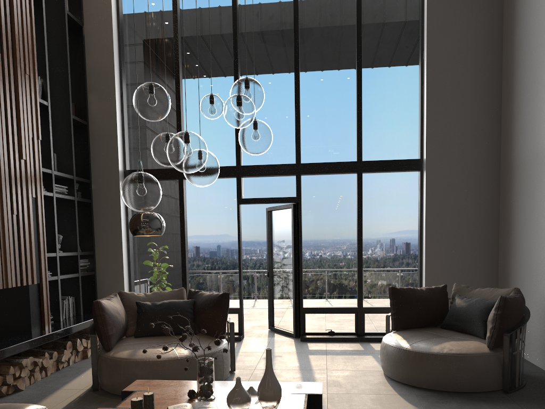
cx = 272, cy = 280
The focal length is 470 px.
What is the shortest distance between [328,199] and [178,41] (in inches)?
122

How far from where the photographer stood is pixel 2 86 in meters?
4.65

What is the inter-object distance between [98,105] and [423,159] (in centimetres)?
463

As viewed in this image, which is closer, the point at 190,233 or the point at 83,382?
the point at 83,382

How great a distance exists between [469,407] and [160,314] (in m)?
3.18

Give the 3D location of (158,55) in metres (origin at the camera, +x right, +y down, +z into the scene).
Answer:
(-1.65, -3.27, 6.77)

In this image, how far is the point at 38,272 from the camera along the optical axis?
17.1 ft

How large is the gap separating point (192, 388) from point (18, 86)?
3786 millimetres

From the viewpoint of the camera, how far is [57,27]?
20.1ft

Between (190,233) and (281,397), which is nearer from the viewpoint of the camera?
(281,397)

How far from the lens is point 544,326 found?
4947mm

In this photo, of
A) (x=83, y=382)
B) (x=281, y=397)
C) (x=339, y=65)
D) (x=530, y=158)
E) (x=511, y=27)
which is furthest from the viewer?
(x=339, y=65)

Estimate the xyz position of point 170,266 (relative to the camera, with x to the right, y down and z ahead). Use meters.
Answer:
(-1.54, -0.21, 7.01)

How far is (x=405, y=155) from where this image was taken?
6.51m

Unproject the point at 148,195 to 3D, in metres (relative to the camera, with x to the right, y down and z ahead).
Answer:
(-0.71, -0.49, 2.69)

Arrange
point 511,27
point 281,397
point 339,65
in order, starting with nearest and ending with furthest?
point 281,397, point 511,27, point 339,65

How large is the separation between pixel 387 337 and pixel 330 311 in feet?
5.85

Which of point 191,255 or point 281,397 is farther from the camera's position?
point 191,255

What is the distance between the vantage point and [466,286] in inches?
211

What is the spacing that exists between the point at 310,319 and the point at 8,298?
12.7 feet

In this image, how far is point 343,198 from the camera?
262 inches

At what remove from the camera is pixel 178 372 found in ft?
14.1

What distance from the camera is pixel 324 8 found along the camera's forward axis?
647cm
